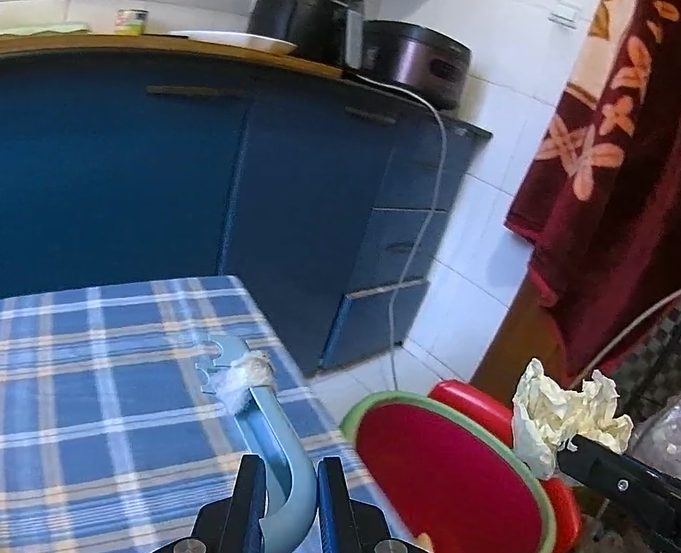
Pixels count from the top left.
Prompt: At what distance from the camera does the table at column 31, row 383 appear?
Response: 24.5cm from the camera.

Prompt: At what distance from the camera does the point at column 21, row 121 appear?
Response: 38.5cm from the camera.

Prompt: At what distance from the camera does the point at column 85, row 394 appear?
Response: 25.7cm from the camera.

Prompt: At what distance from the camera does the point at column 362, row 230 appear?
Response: 99.9cm from the camera.

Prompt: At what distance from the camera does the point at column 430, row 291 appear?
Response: 137.6cm from the camera.

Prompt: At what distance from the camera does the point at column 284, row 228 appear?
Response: 81.5cm from the camera.

